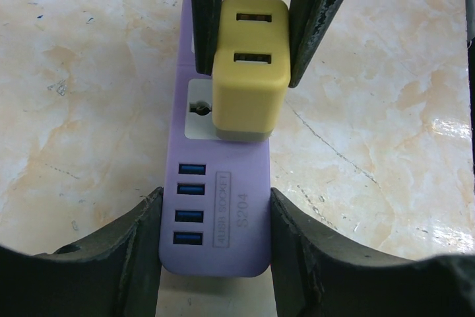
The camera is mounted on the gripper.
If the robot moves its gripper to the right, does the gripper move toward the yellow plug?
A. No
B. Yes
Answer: B
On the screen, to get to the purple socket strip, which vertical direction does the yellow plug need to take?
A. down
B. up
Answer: A
